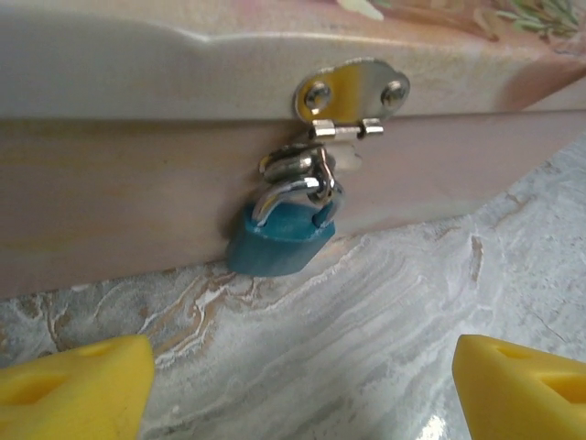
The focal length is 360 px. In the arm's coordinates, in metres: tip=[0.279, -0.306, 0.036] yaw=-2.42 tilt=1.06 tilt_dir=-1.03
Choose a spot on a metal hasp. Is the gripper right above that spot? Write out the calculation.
Metal hasp: pixel (352, 92)
Going straight down, the gripper lands at: (282, 371)
Offset right in the image ~ -0.008 m (measured in the arm's xy plane; from this camera angle, the point appears right of the landing spot)
Offset up in the image ~ 0.031 m
Image right, in the arm's axes = (cos(yaw), sin(yaw)) = (cos(-2.42), sin(-2.42)) = (-0.751, -0.661)
Image up, in the arm's axes = (-sin(yaw), cos(yaw)) = (0.661, -0.751)
Move = offset right * image right + offset up * image up = -0.008 * (-0.751, -0.661) + 0.031 * (0.661, -0.751) = (0.026, -0.018) m
Target = tip + move = (0.279, -0.306) + (0.026, -0.018) = (0.305, -0.324) m
Length of the move = sqrt(0.026**2 + (-0.018)**2) = 0.032 m
Lined up (within 0.02 m)? 0.032 >= 0.02, so no
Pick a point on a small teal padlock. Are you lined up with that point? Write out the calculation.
Small teal padlock: pixel (279, 247)
Going straight down, the gripper lands at: (282, 371)
Offset right in the image ~ -0.009 m
Offset up in the image ~ 0.025 m
Image right, in the arm's axes = (cos(yaw), sin(yaw)) = (cos(-2.42), sin(-2.42)) = (-0.751, -0.661)
Image up, in the arm's axes = (-sin(yaw), cos(yaw)) = (0.661, -0.751)
Move = offset right * image right + offset up * image up = -0.009 * (-0.751, -0.661) + 0.025 * (0.661, -0.751) = (0.023, -0.013) m
Target = tip + move = (0.279, -0.306) + (0.023, -0.013) = (0.302, -0.319) m
Length of the move = sqrt(0.023**2 + (-0.013)**2) = 0.026 m
Lined up (within 0.02 m)? 0.026 >= 0.02, so no
